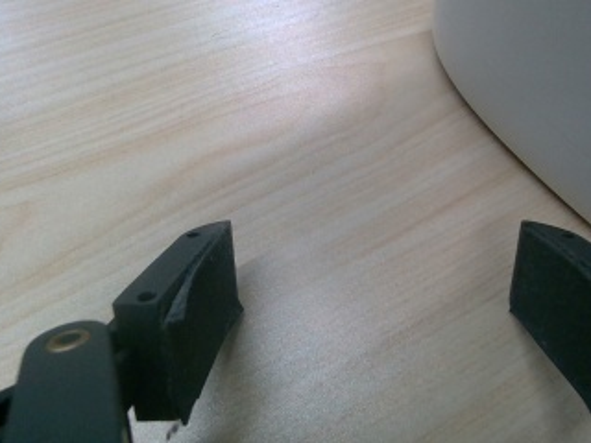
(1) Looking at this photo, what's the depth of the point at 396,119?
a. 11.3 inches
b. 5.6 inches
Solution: b
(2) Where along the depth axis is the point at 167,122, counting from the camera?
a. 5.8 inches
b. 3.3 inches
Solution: a
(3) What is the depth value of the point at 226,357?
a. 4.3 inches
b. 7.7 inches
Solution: a
